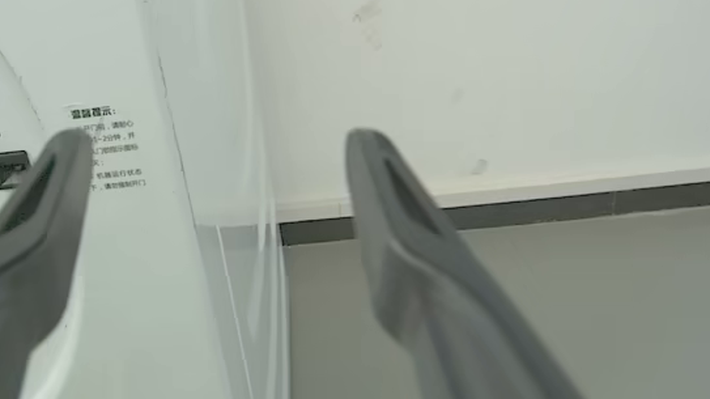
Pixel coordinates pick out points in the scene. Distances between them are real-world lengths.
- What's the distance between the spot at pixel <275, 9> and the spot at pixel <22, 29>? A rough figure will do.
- 664 millimeters
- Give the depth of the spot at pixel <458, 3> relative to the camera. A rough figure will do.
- 928 millimeters
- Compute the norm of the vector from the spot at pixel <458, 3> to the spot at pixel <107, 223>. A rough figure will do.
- 715 millimeters
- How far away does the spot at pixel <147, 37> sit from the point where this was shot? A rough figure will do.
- 285 millimeters
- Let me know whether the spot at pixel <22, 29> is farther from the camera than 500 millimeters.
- no
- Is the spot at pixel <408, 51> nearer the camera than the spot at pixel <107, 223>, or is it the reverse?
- the spot at pixel <107, 223>
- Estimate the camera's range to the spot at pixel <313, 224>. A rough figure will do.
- 1088 millimeters
